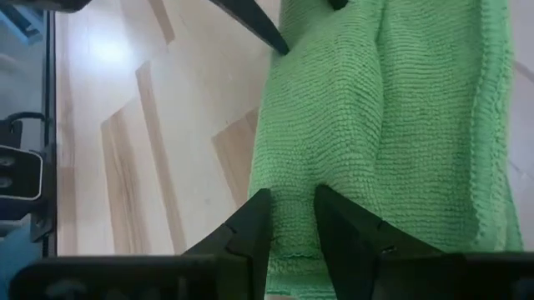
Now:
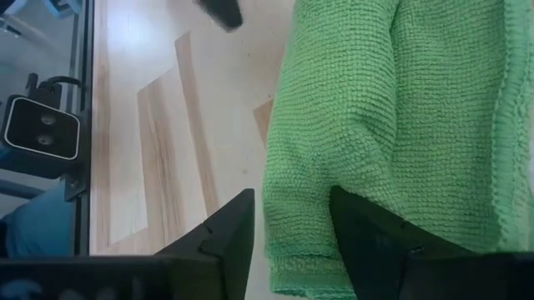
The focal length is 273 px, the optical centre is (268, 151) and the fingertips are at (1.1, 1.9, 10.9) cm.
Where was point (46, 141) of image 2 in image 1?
[4, 183]
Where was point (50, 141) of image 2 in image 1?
[9, 183]
